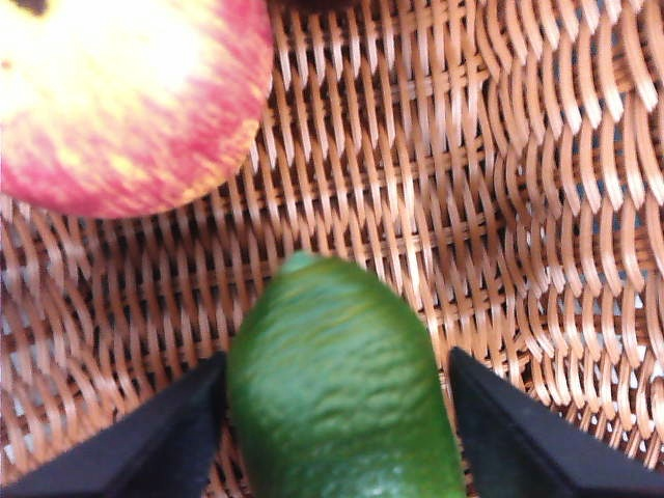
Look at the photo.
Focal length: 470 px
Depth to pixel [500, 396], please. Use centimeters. Approx. 9 cm
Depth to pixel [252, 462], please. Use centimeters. Approx. 10 cm
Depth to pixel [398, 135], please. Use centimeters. Approx. 15 cm
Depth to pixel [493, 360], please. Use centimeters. Approx. 15 cm
